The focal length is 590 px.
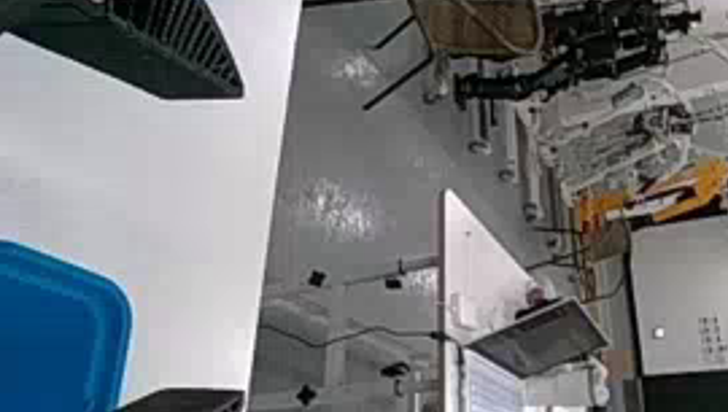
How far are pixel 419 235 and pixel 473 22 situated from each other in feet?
3.534

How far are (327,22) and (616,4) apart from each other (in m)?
1.518

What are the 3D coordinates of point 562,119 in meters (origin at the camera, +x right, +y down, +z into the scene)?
(1.789, -0.781, 5.134)

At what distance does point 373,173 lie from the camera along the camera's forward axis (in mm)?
2469

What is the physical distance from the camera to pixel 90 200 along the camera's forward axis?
17.06 inches

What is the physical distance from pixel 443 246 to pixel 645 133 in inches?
128.52

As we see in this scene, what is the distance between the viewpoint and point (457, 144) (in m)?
3.378

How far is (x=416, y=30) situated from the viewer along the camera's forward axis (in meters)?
3.172

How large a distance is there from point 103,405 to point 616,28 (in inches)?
121.59

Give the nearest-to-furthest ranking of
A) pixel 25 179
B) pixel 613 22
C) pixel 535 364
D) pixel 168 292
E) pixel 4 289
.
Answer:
1. pixel 4 289
2. pixel 25 179
3. pixel 168 292
4. pixel 535 364
5. pixel 613 22

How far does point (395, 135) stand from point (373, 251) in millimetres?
630

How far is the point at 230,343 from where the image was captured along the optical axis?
515 mm

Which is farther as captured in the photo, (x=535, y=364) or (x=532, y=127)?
(x=532, y=127)

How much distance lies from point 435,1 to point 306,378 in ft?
4.258

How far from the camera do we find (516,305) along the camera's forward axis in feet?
4.797

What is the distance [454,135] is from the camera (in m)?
3.372

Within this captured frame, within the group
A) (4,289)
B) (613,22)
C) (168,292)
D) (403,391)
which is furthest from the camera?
(613,22)

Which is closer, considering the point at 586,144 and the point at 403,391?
the point at 403,391

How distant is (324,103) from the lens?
7.390ft

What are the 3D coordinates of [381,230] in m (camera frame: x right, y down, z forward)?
(0.080, 0.103, 2.444)

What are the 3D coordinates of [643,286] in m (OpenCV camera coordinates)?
(4.207, 1.216, 8.294)

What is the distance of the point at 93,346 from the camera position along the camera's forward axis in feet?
1.092
